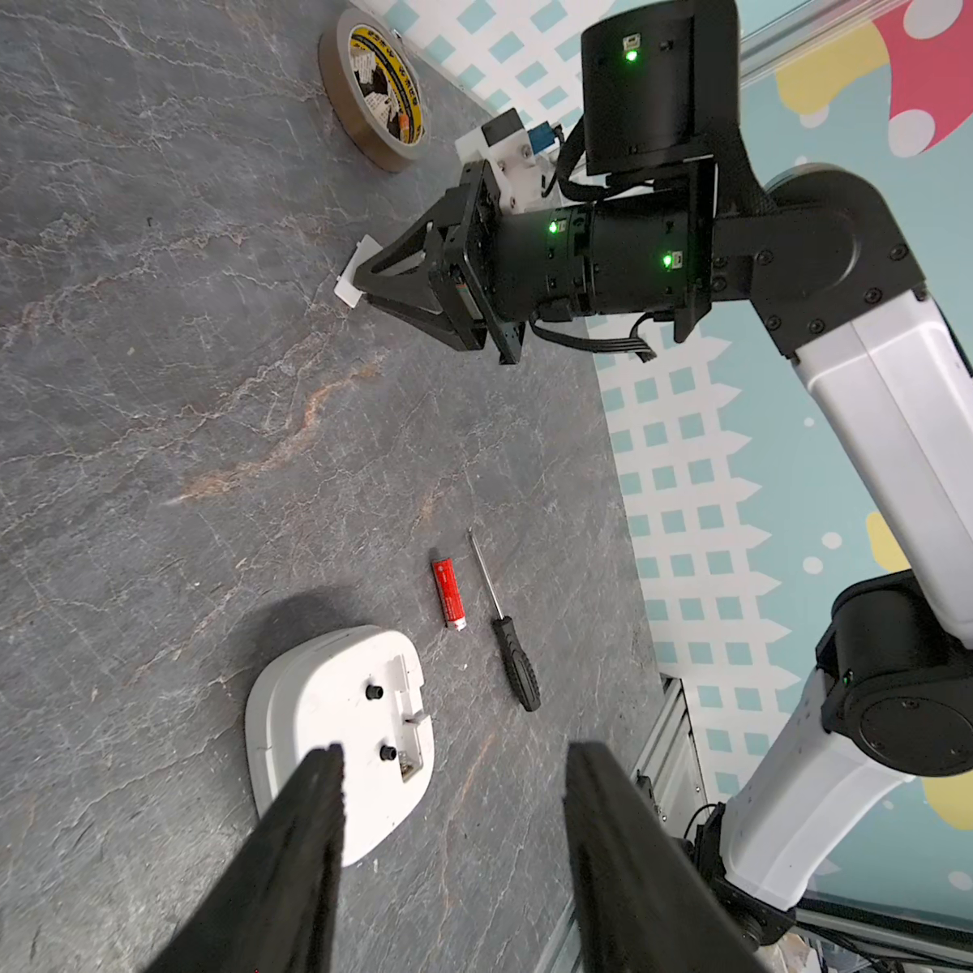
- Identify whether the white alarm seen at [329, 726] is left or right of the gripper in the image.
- Aligning the TCP with the white alarm seen at [329, 726] requires a shift to the left.
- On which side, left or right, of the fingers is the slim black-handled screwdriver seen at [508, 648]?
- With respect to the fingers, the slim black-handled screwdriver seen at [508, 648] is located on the right.
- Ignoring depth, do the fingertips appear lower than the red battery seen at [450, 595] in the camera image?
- Yes.
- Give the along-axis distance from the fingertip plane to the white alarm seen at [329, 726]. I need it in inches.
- The approach-axis offset between the TCP and the white alarm seen at [329, 726] is 4.3 inches.
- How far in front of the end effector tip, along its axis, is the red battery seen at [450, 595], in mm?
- The fingertips would draw level with the red battery seen at [450, 595] after a forward move of 242 millimeters.
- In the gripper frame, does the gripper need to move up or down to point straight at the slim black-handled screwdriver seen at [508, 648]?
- To aim directly at the slim black-handled screwdriver seen at [508, 648], the end effector must shift, in its own frame, down.
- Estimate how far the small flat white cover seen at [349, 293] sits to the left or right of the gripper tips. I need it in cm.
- In the left-right direction, the small flat white cover seen at [349, 293] is displaced from the claw by 6.5 centimeters to the left.
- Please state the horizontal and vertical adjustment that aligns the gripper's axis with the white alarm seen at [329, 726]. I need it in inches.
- The alignment correction needed for the white alarm seen at [329, 726] in the tool frame is 2.1 inches to the left and 4.7 inches down.
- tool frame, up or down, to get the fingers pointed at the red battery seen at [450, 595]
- For pointing at the red battery seen at [450, 595], the required vertical shift in gripper coordinates is down.
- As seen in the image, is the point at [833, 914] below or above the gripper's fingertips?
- The point at [833, 914] appears below the gripper's fingertips in the image.
